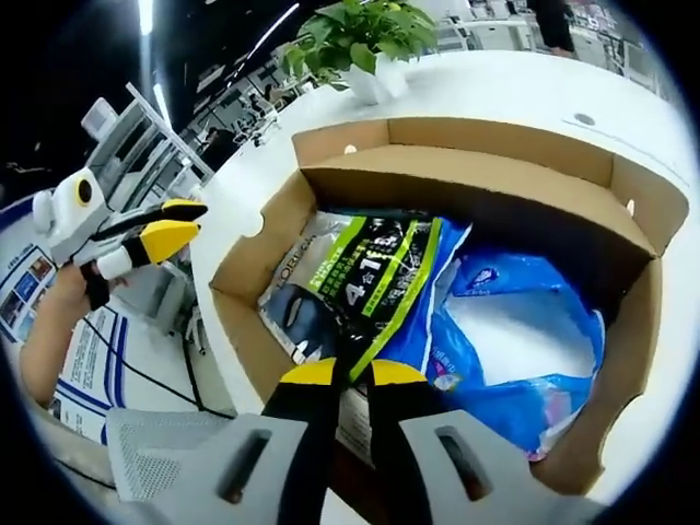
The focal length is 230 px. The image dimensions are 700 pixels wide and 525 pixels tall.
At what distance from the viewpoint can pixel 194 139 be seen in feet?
14.859

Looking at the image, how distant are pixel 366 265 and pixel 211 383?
1.846 meters

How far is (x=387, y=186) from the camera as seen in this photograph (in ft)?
0.509

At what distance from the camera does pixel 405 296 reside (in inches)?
5.10

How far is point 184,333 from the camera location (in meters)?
1.729

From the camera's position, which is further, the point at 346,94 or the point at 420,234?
the point at 346,94

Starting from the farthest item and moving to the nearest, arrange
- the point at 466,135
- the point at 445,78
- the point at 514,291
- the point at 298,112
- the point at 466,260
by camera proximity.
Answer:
the point at 298,112 → the point at 445,78 → the point at 466,135 → the point at 466,260 → the point at 514,291

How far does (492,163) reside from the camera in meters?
0.165

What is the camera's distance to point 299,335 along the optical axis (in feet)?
0.571

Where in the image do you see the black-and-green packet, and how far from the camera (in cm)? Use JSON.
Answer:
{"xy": [366, 273], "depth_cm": 15.3}

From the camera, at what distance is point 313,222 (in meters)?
0.239

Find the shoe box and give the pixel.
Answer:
(459, 153)

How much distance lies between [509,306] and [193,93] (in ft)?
22.730

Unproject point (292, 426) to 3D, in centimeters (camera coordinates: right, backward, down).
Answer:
(-1.7, -5.4, 5.0)

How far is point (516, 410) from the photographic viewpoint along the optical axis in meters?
0.063

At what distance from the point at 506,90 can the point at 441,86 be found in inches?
6.48

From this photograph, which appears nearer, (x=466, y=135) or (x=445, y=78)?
(x=466, y=135)

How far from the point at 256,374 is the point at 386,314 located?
87mm

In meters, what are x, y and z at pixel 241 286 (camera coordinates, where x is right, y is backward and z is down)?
(-0.112, -0.216, 0.028)

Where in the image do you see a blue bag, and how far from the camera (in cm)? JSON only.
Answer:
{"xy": [514, 338], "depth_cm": 9.3}
